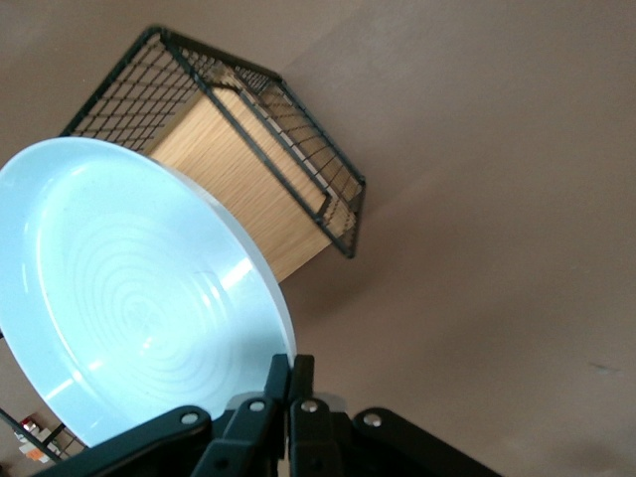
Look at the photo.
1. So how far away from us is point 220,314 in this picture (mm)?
Depth: 178 millimeters.
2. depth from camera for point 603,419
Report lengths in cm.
The camera is 50.5 centimeters from point 603,419.
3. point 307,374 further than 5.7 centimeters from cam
yep
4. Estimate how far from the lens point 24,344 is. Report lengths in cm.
Looks like 20.5 centimeters.
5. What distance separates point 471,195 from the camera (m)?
Close to 0.436 meters.
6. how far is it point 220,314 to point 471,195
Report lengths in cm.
Looks like 34.9 centimeters.
